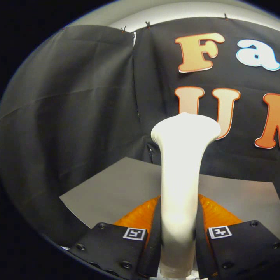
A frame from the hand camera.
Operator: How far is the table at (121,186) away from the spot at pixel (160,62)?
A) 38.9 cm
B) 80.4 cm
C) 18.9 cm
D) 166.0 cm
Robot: B
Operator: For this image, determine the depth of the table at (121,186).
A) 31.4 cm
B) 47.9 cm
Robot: A
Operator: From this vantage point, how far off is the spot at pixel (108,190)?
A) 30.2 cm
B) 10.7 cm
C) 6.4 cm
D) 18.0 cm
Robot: A
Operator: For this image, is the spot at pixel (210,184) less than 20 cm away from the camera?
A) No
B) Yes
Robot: A
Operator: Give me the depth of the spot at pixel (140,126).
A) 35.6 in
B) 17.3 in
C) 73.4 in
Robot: A
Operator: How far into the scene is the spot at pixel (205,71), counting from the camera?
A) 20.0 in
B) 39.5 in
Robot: A
